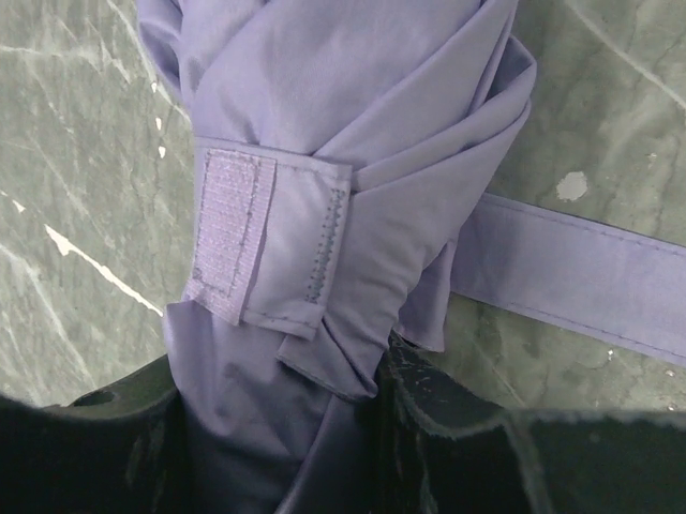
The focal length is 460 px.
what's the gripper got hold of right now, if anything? It's holding a bunched-up piece of purple fabric.
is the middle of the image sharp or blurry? Fairly sharp, stitching is visible
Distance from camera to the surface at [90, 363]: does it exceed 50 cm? no
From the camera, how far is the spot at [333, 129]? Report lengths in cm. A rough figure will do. 7 cm
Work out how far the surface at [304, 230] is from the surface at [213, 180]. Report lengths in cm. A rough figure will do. 2 cm
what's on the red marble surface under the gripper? The marble is grey-green, not red; purple fabric is on it
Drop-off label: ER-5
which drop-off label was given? ER-5
